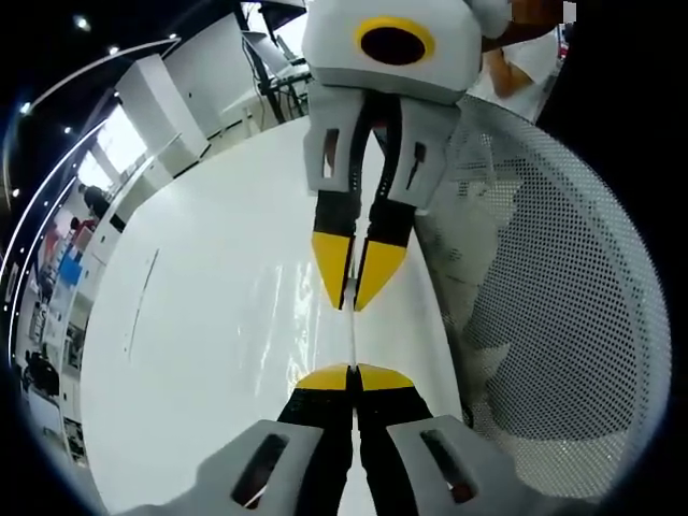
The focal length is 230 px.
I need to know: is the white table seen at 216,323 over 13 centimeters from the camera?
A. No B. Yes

B

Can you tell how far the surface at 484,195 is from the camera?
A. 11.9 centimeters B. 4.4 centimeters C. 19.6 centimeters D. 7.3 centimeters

C

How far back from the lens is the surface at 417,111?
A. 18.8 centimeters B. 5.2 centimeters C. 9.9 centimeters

C

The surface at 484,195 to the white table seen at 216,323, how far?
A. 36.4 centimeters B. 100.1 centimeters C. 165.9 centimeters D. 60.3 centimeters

A

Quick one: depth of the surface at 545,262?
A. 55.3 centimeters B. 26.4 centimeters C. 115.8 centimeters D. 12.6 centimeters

D

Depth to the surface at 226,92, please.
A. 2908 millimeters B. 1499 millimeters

A

